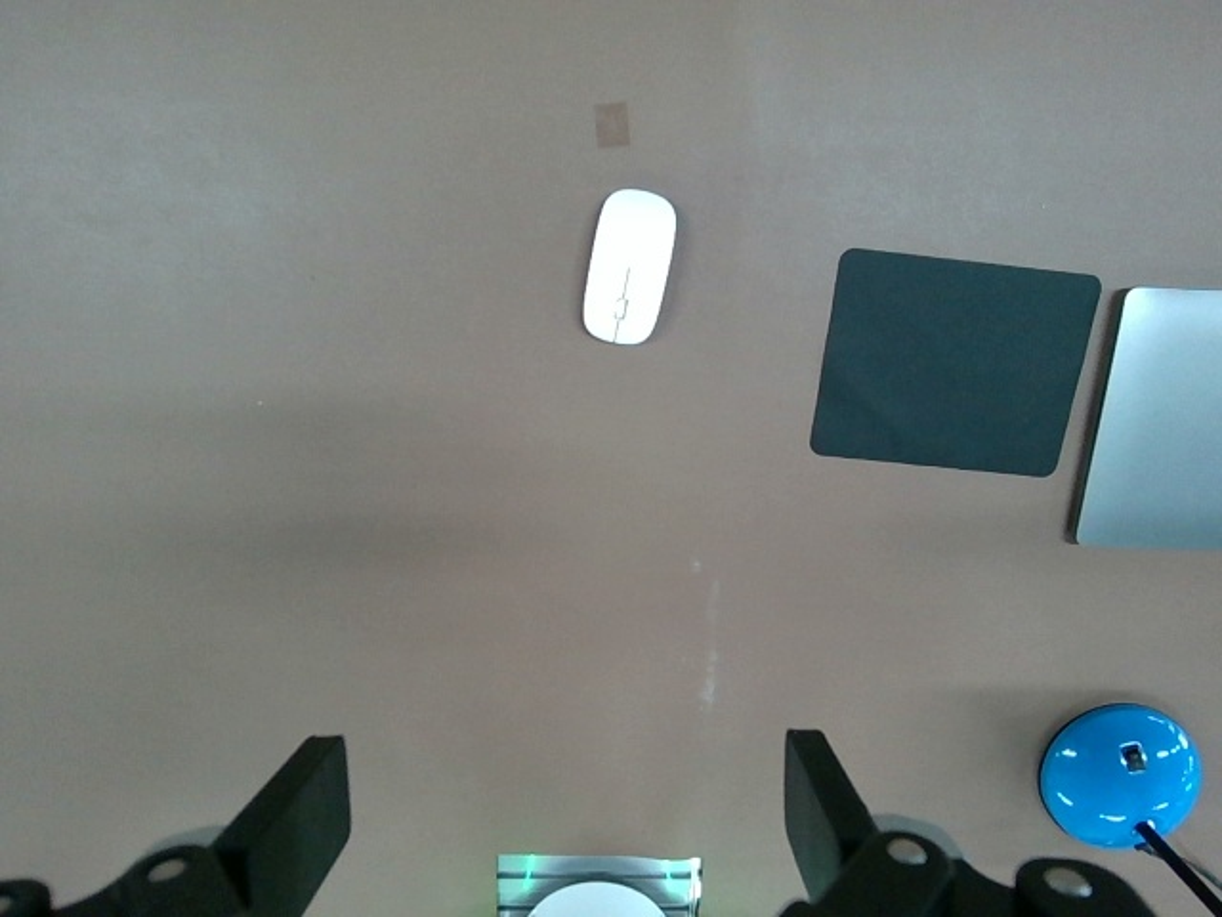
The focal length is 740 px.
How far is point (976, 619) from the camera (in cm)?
64.0
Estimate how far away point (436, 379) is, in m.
0.583
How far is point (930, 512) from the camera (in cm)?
61.4
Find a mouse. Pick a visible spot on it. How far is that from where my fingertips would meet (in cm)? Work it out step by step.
Where the fingertips would meet: pixel (570, 746), depth: about 16.4 cm
Mouse: pixel (634, 237), depth: about 54.6 cm
Forward = object depth - fingertip depth = 54.6 - 16.4 = 38.2 cm
Right of the fingertips: about 2.4 cm
Down from the fingertips: about -23.1 cm
Distance = sqrt(forward^2 + right^2 + down^2) = sqrt(38.2^2 + 2.4^2 + (-23.1)^2) = 44.7 cm
